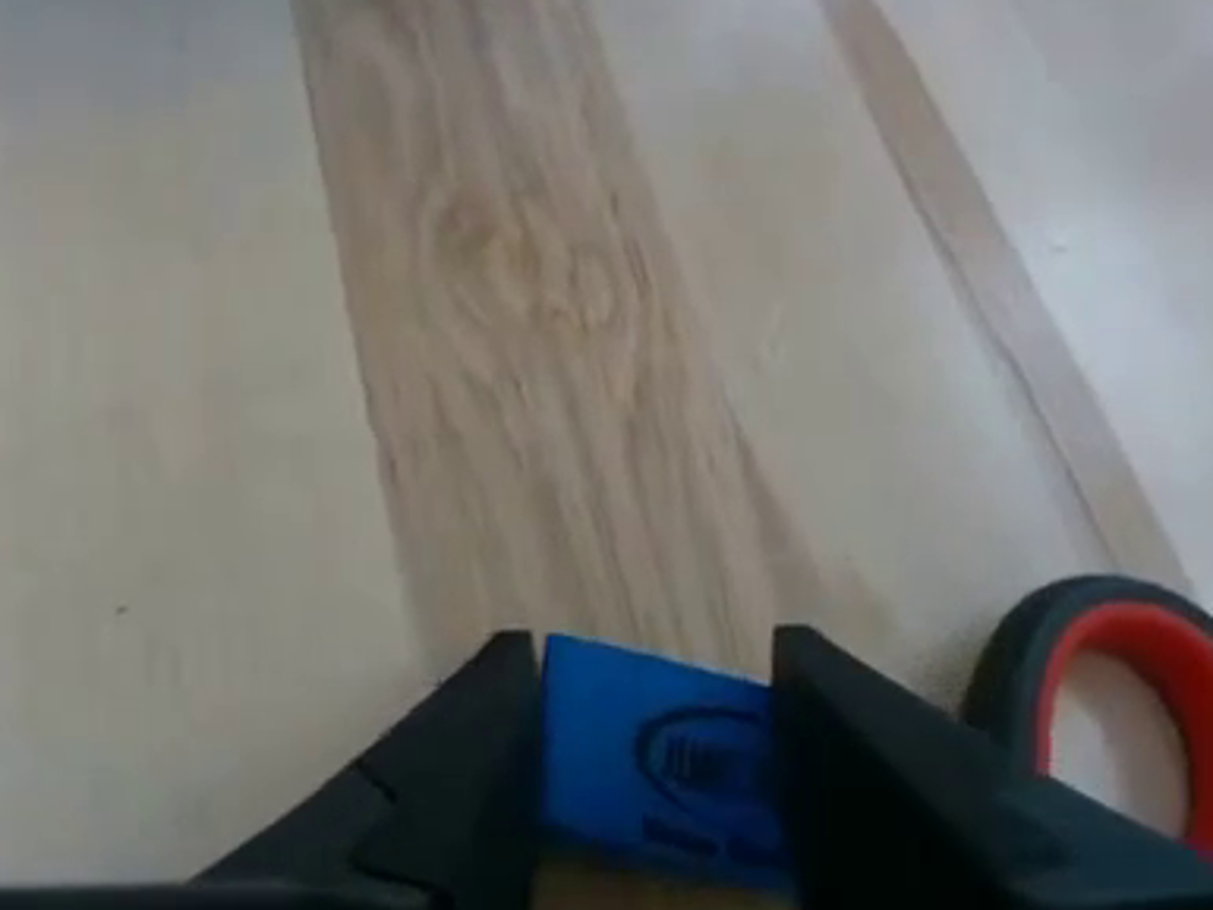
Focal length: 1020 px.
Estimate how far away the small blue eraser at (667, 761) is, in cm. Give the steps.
Actual size ≈ 2.2 cm
Edge pixels: (651, 868), (683, 666)
Size in the image = √((683 − 651)² + (868 − 666)²) = 205 px
Depth = focal length × actual size ÷ size in the image = 1020 × 2.2 ÷ 205 = 10.9 cm
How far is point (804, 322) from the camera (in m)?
0.145
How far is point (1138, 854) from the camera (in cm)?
6.2
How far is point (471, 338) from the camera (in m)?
0.133
